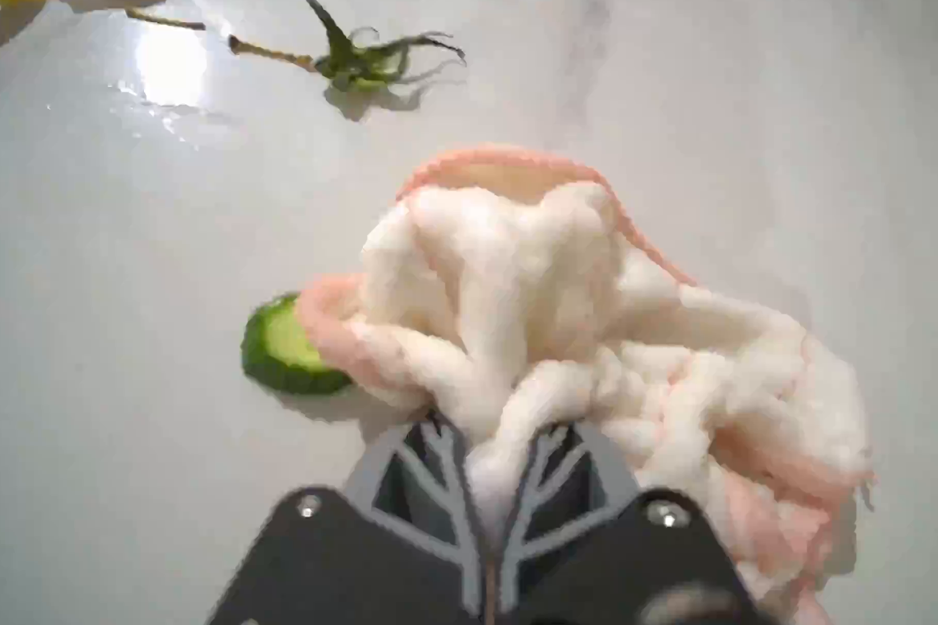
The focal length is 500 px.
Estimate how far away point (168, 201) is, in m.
0.124
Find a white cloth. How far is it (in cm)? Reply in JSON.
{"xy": [563, 319], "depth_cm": 10.4}
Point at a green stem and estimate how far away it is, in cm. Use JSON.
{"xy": [356, 61], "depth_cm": 15.3}
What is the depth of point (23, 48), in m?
0.132
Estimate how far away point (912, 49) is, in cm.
28.6
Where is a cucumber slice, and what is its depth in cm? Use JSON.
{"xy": [286, 347], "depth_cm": 10.7}
